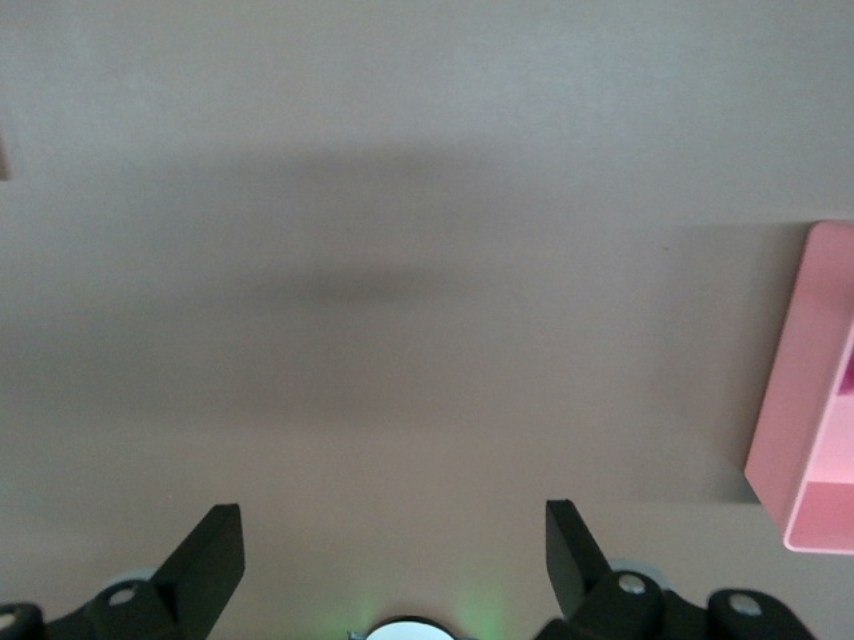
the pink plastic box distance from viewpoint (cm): 49.0
